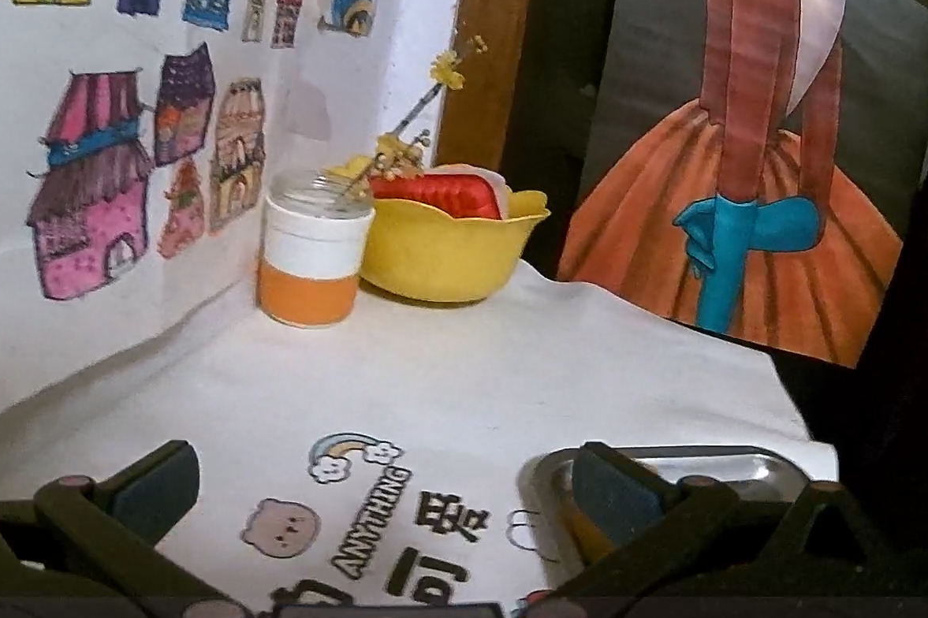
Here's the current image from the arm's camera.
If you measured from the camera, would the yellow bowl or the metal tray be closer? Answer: The metal tray
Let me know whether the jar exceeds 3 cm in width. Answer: Yes
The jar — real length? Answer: 11.4 cm
